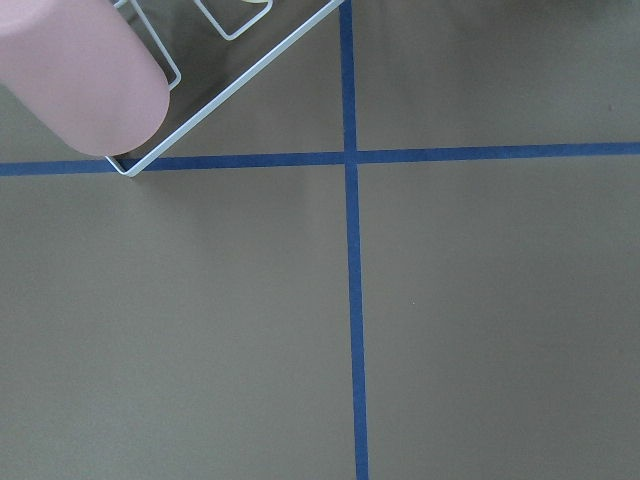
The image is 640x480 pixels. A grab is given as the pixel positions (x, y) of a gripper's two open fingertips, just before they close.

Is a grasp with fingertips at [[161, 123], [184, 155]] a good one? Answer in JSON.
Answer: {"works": true}

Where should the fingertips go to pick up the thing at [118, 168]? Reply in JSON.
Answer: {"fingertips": [[191, 99], [211, 129]]}

